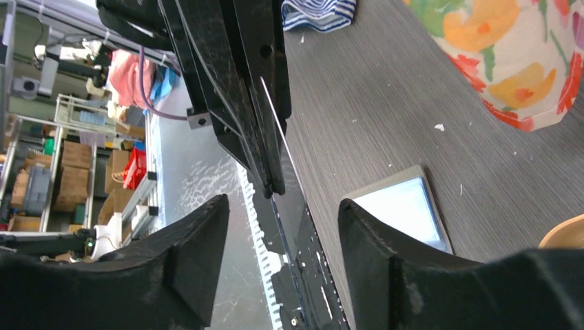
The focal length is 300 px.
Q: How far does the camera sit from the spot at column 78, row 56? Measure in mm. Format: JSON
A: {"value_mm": 1259}
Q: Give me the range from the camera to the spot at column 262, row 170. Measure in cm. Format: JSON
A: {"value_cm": 16.3}
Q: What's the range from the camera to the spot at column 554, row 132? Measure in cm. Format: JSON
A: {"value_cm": 22.6}
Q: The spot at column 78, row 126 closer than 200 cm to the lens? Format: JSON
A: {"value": false}
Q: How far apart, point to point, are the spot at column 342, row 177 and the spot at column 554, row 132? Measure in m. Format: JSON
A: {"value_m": 0.203}
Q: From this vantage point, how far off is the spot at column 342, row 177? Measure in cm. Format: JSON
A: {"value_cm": 37.2}
